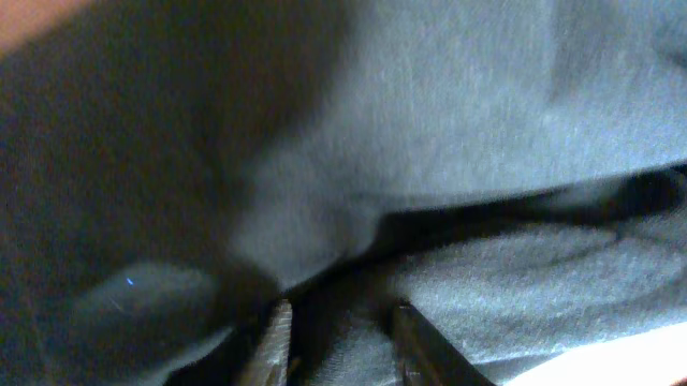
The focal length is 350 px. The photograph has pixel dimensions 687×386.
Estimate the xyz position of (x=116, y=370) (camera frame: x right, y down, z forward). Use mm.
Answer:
(-62, 48, 94)

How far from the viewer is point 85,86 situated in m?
0.072

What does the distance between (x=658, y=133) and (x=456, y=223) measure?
0.063 metres

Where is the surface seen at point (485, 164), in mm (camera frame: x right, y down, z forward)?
(38, -8, 93)

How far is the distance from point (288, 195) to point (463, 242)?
5.1 cm

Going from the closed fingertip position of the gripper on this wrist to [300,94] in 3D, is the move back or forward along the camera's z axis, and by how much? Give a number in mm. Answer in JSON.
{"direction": "back", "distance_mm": 19}

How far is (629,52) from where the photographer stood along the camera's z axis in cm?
9.1

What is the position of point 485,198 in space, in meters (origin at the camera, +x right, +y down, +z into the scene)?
(0.040, 0.001, 0.099)

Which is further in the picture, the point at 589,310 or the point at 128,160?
the point at 589,310

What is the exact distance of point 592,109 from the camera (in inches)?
3.62

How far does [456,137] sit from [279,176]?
4.5 cm

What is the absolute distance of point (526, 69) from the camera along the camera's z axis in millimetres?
84

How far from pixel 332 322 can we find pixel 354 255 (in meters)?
0.018

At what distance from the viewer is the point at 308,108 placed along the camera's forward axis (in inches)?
3.03

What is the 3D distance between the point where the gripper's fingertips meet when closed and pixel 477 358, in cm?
5.0

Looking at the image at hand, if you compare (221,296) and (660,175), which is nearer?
(221,296)

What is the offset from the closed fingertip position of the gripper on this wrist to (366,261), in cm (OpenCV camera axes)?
(0.7, -1.5, 0.1)

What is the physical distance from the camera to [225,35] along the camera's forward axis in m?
0.073

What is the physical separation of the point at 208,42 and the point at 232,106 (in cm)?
1.4

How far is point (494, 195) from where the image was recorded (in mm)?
99

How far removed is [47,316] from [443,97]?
0.110 metres

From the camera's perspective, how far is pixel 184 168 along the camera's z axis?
8.0cm

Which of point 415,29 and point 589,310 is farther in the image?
point 589,310

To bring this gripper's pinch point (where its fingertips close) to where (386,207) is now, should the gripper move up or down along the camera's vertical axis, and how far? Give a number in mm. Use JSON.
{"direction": "up", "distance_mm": 30}

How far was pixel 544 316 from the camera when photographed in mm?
113
